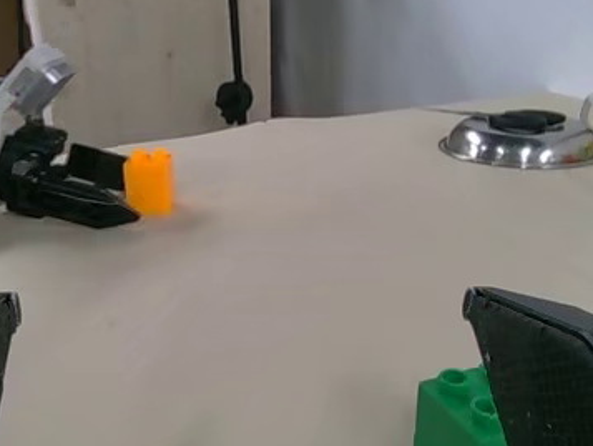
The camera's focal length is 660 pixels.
how far away is the surface at [9, 183] from the surface at [153, 282]
Report lengths in millimeters. Tell me briefly.
Around 143 millimeters.
Range to the surface at [9, 183], in millimeters? Answer in a sentence.
It's about 440 millimeters away.
Which is the more faraway one, the surface at [27, 138] or the surface at [578, 360]? Answer in a sentence.
The more distant is the surface at [27, 138].
